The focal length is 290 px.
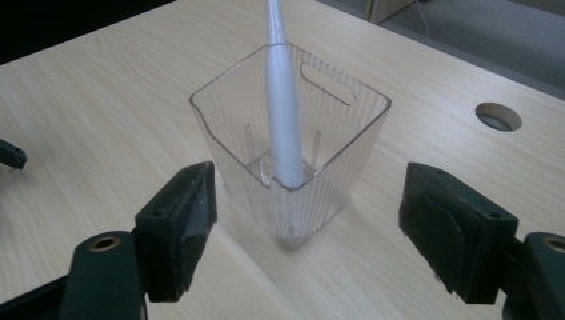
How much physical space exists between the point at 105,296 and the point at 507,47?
2.057m

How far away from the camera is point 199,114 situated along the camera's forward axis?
0.650ft

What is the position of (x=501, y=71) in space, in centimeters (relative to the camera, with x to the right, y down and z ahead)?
(109.1, -43.9, 142.6)

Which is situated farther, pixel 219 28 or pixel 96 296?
pixel 219 28

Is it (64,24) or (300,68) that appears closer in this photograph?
(300,68)

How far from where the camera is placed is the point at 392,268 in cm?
23.5

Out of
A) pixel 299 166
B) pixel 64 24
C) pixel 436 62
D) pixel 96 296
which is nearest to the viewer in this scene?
pixel 96 296

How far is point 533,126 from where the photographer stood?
0.333 metres

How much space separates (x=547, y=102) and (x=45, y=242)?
566 millimetres

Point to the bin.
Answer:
[347, 140]

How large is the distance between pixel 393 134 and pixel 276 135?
0.168m

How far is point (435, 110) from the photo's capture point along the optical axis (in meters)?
0.350

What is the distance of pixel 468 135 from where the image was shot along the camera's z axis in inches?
12.77

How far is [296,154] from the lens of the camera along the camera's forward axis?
222mm

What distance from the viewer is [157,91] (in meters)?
0.378

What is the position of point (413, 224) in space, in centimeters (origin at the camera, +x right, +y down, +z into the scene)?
(4.2, 2.0, 9.1)

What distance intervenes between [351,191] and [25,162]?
1.024 ft

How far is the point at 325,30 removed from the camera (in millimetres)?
468
